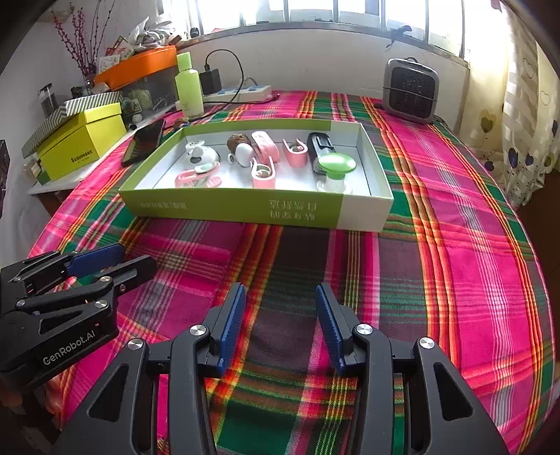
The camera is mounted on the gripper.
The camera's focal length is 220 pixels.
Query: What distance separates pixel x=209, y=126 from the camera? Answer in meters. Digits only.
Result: 0.252
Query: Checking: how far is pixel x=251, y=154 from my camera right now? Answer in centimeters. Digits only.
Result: 21.5
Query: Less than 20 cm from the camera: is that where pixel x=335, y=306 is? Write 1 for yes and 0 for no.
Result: 1
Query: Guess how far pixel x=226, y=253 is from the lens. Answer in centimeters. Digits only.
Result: 15.6
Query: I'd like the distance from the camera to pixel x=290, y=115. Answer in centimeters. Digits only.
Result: 32.8
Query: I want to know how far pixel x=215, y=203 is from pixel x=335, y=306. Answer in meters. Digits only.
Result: 0.115
